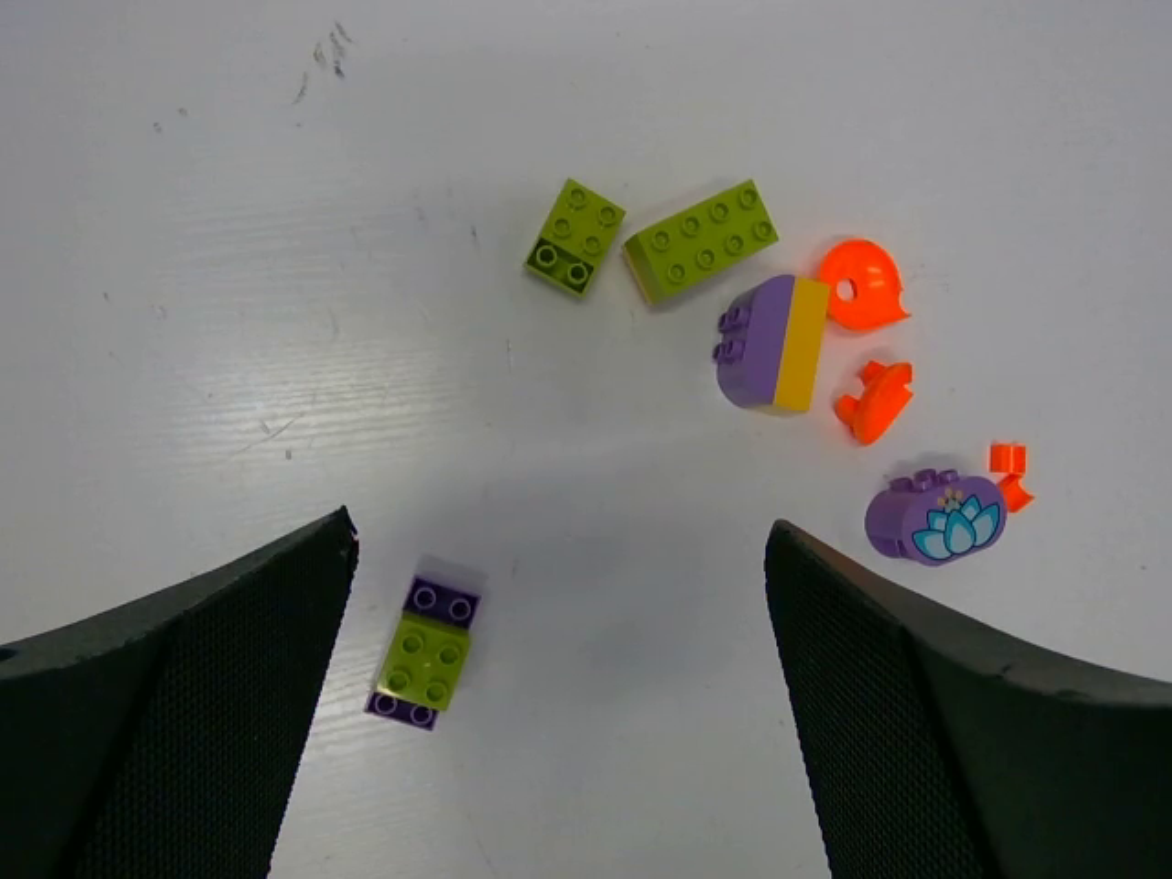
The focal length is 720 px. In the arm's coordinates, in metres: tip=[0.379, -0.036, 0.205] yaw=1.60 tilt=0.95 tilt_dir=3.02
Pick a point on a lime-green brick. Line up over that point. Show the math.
Lime-green brick: at (722, 229)
Spot straight below the gripper: (486, 501)
Error right in the picture: about 0.101 m
Error up in the picture: about 0.126 m
Picture right, in the arm's axes = (cos(yaw), sin(yaw)) = (cos(1.60), sin(1.60)) = (-0.029, 1.000)
Picture up, in the arm's axes = (-sin(yaw), cos(yaw)) = (-1.000, -0.029)
Move = error right * picture right + error up * picture up = 0.101 * (-0.029, 1.000) + 0.126 * (-1.000, -0.029) = (-0.129, 0.097) m
New position = tip + move = (0.379, -0.036) + (-0.129, 0.097) = (0.250, 0.061) m
Length of the move = sqrt((-0.129)^2 + 0.097^2) = 0.161 m
Lined up before moving (within 0.02 m)? 0.161 >= 0.02, so no
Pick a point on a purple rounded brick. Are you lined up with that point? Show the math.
Purple rounded brick: at (934, 517)
Spot straight below the gripper: (486, 501)
Error right in the picture: about 0.221 m
Error up in the picture: about -0.005 m
Picture right, in the arm's axes = (cos(yaw), sin(yaw)) = (cos(1.60), sin(1.60)) = (-0.029, 1.000)
Picture up, in the arm's axes = (-sin(yaw), cos(yaw)) = (-1.000, -0.029)
Move = error right * picture right + error up * picture up = 0.221 * (-0.029, 1.000) + (-0.005) * (-1.000, -0.029) = (-0.001, 0.221) m
New position = tip + move = (0.379, -0.036) + (-0.001, 0.221) = (0.378, 0.185) m
Length of the move = sqrt((-0.001)^2 + 0.221^2) = 0.221 m
Lined up (within 0.02 m)? 0.221 >= 0.02, so no
